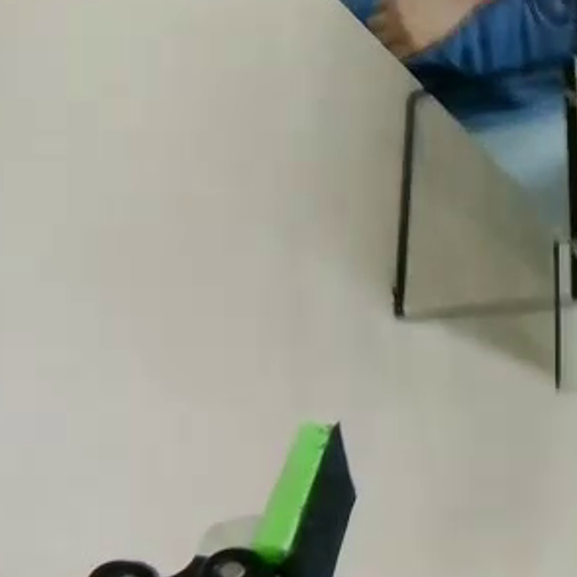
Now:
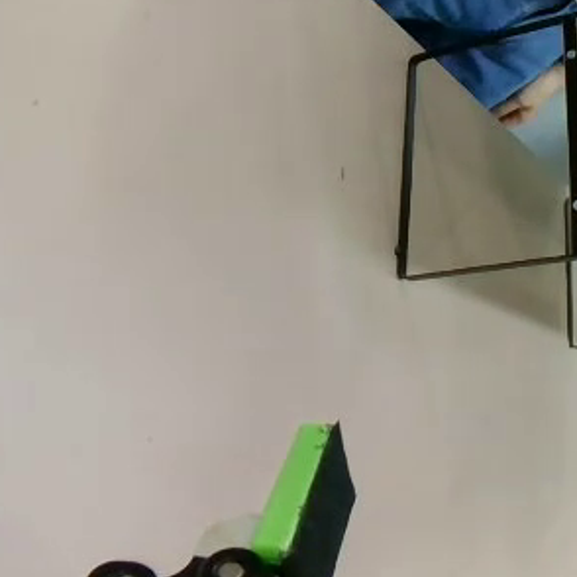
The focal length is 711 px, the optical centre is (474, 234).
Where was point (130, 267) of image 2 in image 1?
[138, 298]
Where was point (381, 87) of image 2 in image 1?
[383, 126]
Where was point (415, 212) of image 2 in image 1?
[412, 252]
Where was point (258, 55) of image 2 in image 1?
[267, 90]
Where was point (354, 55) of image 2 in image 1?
[358, 94]
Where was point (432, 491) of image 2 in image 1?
[423, 529]
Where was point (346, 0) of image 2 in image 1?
[352, 38]
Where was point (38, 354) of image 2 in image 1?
[45, 382]
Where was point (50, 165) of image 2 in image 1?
[62, 192]
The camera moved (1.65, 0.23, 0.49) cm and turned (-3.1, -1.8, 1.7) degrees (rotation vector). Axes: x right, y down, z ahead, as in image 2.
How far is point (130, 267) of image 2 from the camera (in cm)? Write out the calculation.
Match in image 1: (138, 298)
Lens distortion: too large to triangulate
Depth by eye ≈ 33.8 cm
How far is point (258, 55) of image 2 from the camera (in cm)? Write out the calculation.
Match in image 1: (267, 90)
Lens distortion: too large to triangulate
Depth by eye ≈ 44.8 cm
